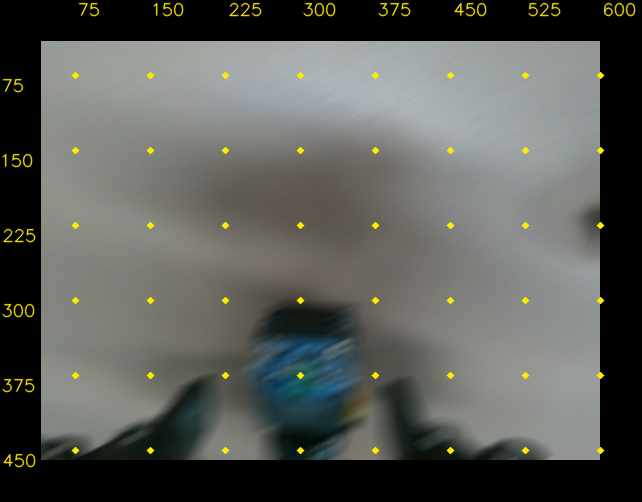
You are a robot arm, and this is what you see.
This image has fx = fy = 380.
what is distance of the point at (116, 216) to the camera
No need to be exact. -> From the lens, the point at (116, 216) is about 15 centimeters away.
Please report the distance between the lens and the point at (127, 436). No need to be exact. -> The distance between the camera and the point at (127, 436) comes out to 11 centimeters.
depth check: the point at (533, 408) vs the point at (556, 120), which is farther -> Looking at the point at (533, 408) and the point at (556, 120), the one further back is the point at (533, 408).
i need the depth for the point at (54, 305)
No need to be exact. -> Seen from the camera, the point at (54, 305) lies at a depth of 16 centimeters.
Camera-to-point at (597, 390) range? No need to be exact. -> The camera sees the point at (597, 390) at a depth of 16 centimeters.
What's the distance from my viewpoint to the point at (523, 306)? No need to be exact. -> The point at (523, 306) sits 15 centimeters from the camera.
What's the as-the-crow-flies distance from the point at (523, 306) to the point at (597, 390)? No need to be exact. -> The Euclidean distance from the point at (523, 306) to the point at (597, 390) measures 6 centimeters.
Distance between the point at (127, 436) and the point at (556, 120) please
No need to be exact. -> The estimated distance from the point at (556, 120) to the point at (127, 436) is 17 centimeters.
